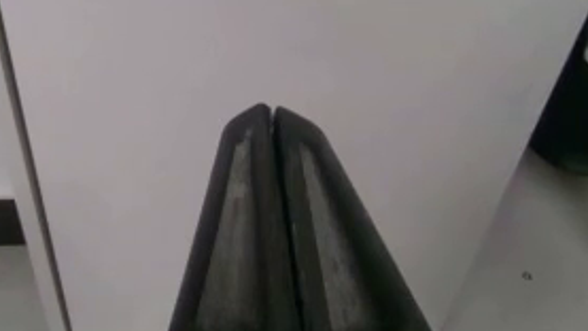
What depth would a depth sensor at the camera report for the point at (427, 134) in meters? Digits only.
0.419
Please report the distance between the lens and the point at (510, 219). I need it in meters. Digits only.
0.707
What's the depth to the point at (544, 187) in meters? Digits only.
0.744
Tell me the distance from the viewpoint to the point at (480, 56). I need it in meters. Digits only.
0.385
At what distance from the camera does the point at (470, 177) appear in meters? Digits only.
0.449
